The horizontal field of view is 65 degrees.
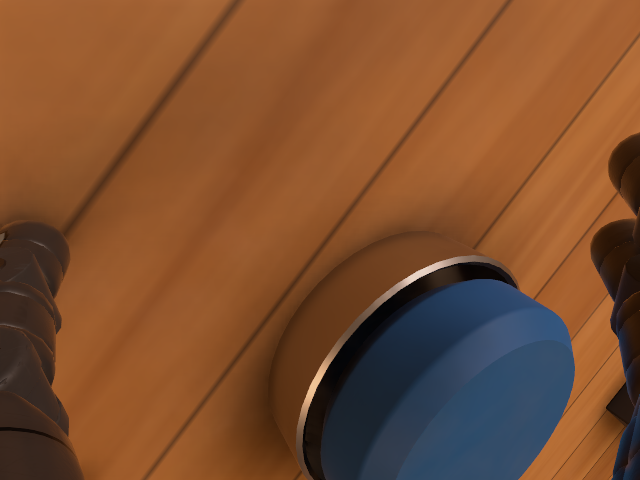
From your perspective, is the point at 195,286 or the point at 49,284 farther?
the point at 195,286

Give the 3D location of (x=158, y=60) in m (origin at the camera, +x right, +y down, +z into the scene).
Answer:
(-0.043, -0.048, 0.133)

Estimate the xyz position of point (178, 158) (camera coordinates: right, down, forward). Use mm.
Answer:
(-42, -24, 148)

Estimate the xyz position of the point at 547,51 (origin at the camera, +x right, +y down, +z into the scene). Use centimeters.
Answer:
(9.5, -7.9, 21.1)

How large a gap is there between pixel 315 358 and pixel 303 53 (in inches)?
4.07

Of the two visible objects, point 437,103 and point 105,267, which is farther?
point 437,103

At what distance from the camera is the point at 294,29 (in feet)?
0.49

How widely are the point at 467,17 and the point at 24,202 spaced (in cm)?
15.6

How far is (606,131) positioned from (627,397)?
0.962ft

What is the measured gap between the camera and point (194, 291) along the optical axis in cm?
17.0

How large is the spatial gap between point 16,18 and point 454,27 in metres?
0.14

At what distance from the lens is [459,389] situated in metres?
0.16

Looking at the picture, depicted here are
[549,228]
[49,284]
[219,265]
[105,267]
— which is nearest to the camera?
[49,284]

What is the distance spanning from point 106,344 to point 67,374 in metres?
0.01

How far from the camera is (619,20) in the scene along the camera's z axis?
8.94 inches

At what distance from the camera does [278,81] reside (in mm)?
154

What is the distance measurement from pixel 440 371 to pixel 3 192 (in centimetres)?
13.4

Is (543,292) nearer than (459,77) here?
No

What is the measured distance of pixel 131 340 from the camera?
166mm

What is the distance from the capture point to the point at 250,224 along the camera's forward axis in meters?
0.17

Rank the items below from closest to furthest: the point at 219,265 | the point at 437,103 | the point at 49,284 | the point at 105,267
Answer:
the point at 49,284, the point at 105,267, the point at 219,265, the point at 437,103

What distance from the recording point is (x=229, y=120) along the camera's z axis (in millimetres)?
151

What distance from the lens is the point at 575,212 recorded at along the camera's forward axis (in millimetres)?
279
